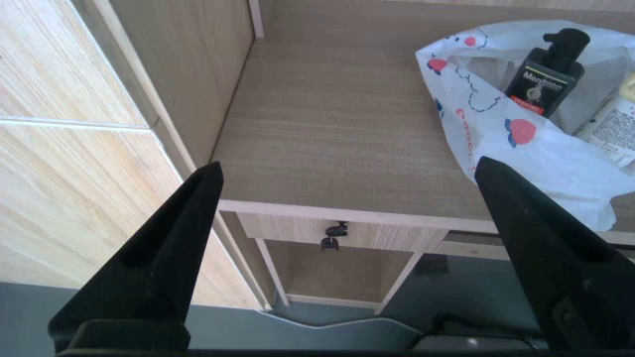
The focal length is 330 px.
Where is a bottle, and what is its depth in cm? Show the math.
Position in the image: (550, 73)
Edges: (530, 53), (575, 84)
Apparent span = sqrt((575 - 530)**2 + (84 - 53)**2) = 55 px
Real span ~ 6.0 cm
Distance from the camera = focal length * real span / apparent span = 330 * 6.0 / 55 = 36.0 cm
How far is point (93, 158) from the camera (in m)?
0.345
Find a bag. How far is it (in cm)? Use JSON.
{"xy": [492, 56], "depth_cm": 43.5}
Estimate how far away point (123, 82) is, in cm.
25.5
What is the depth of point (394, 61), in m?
0.531
